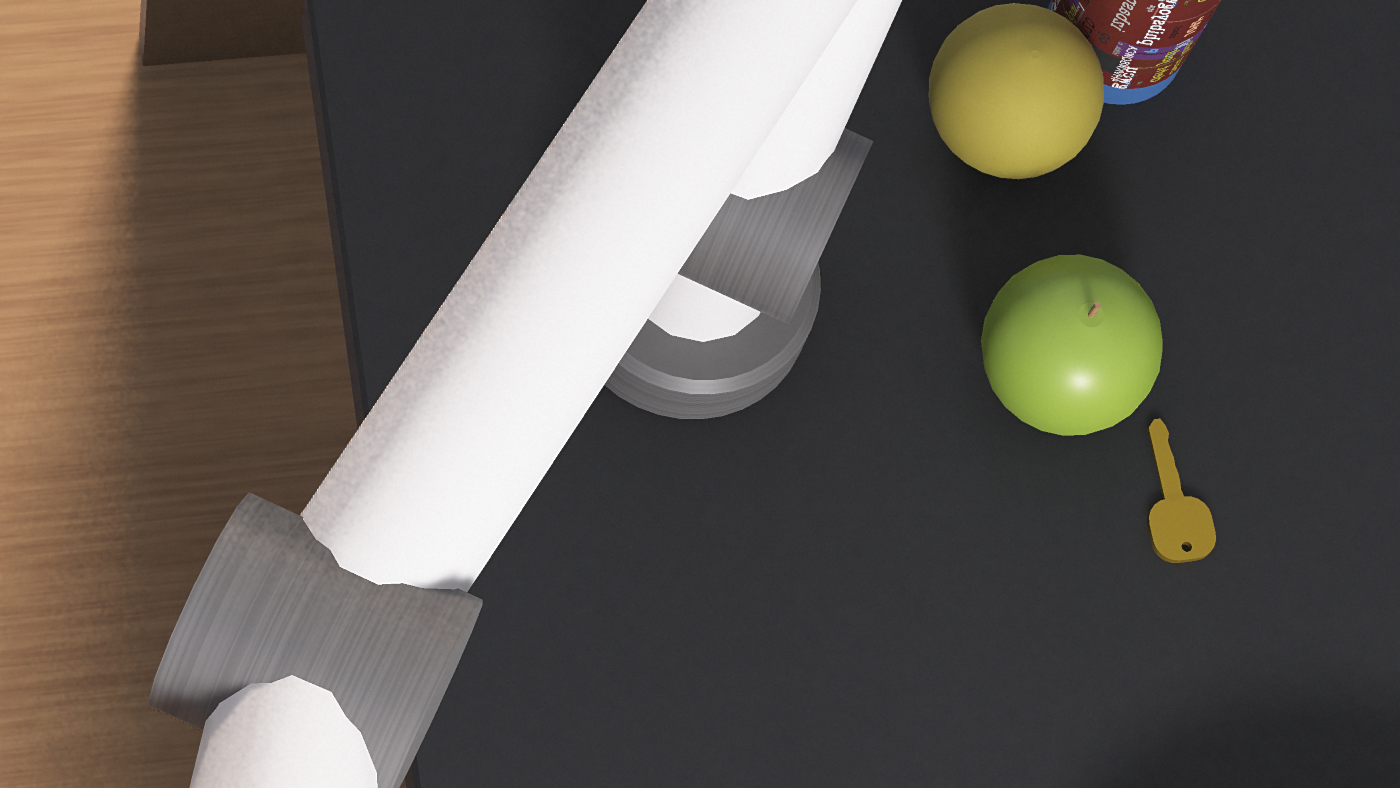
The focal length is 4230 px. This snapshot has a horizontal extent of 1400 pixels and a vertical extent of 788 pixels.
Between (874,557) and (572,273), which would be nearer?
(572,273)

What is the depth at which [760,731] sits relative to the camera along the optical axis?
1540 millimetres

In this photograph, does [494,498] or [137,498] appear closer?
[494,498]

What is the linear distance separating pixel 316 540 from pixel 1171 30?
1.590ft

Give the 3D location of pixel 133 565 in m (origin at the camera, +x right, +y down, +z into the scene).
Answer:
(-0.308, 0.093, 2.302)

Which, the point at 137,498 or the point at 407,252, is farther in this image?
the point at 137,498

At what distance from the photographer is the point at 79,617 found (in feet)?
7.504

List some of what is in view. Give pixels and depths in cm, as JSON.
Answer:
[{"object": "key", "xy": [1176, 509], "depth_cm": 159.1}]

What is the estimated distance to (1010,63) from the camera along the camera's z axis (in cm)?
157.6

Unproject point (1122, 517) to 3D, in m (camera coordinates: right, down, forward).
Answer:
(0.159, 0.046, 1.590)

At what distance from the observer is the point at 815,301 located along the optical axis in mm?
1567

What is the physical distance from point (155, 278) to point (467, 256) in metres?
0.803

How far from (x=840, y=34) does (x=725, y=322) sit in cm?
17.4

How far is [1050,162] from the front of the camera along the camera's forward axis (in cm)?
159.4

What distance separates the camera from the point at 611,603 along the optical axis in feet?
5.082

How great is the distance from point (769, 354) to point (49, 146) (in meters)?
0.922

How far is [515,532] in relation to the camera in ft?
5.095

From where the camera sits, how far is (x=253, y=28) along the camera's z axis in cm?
238.0
